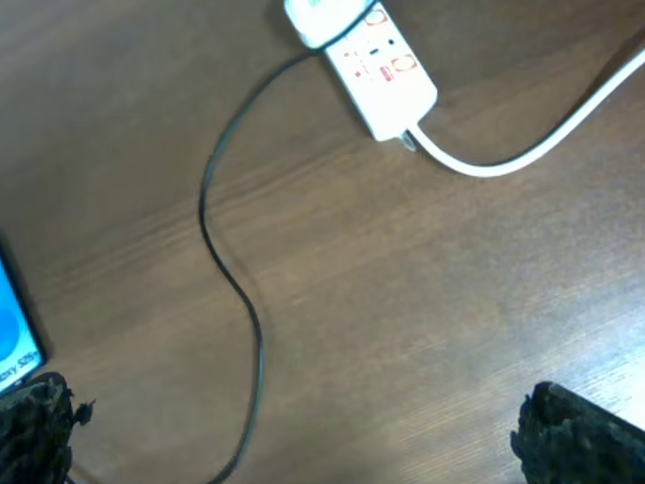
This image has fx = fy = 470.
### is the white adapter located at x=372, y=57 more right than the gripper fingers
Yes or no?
yes

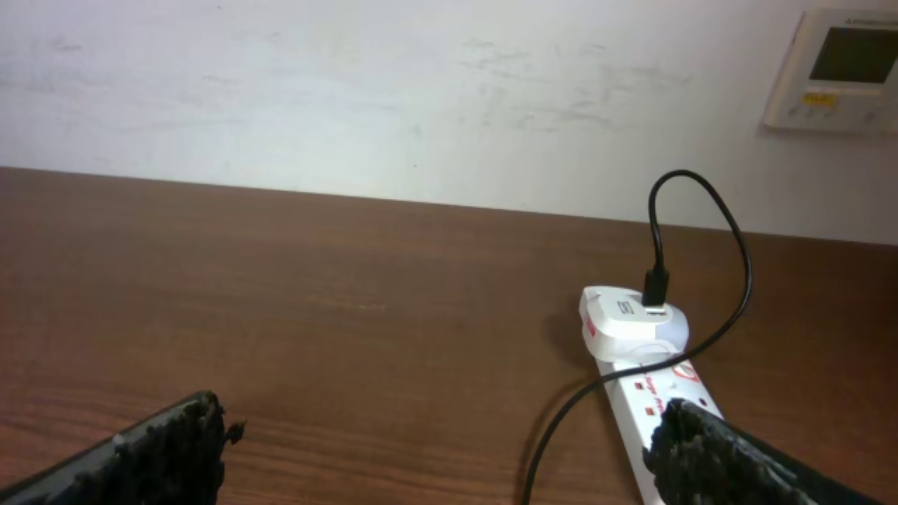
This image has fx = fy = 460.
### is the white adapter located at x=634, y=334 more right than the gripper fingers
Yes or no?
yes

